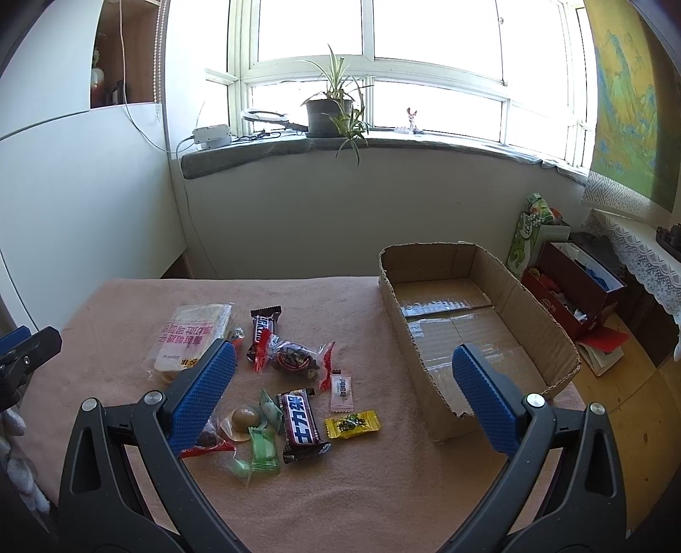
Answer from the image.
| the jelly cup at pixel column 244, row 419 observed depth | 20.3 centimeters. |
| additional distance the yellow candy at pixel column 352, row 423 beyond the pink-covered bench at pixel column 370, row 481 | 4.5 centimeters. |
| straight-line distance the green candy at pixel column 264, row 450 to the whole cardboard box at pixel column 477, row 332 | 27.6 centimeters. |
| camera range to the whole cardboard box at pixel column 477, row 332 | 29.5 centimeters. |
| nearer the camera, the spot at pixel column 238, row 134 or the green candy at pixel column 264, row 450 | The green candy at pixel column 264, row 450. |
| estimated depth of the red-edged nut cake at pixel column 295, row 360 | 24.8 centimeters. |
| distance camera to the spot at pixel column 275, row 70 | 109.5 centimeters. |
